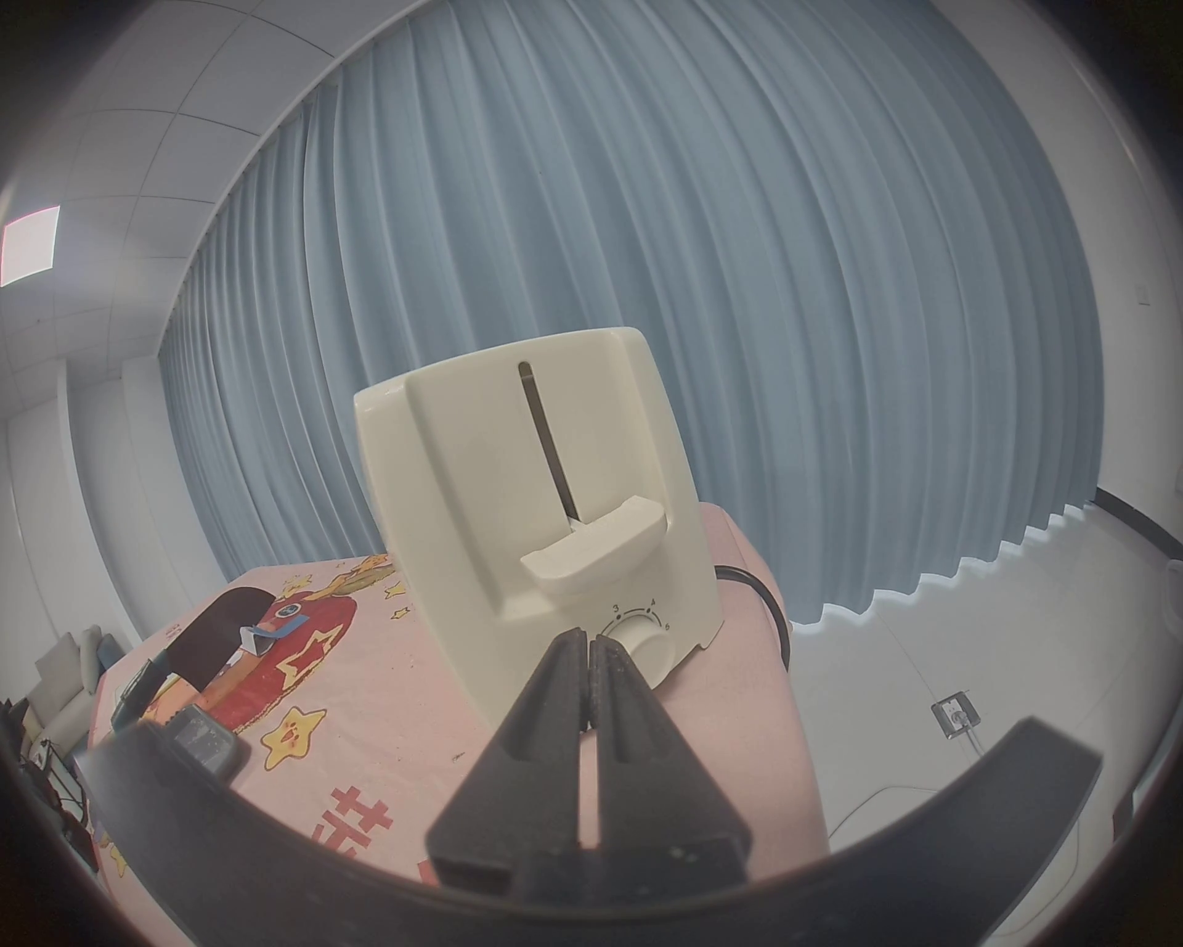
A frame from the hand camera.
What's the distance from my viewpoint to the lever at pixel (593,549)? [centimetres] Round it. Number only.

9

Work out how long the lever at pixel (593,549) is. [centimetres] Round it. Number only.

5

